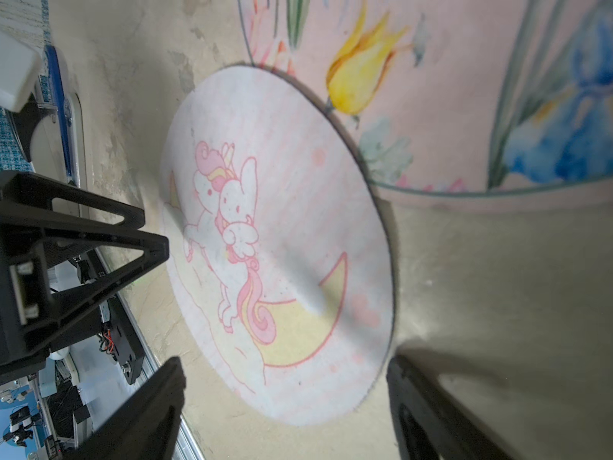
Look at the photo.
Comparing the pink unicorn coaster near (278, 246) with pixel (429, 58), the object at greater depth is the pink unicorn coaster near (278, 246).
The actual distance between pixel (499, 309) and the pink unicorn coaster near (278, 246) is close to 8.6 centimeters.
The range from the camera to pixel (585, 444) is 7.5 centimeters.
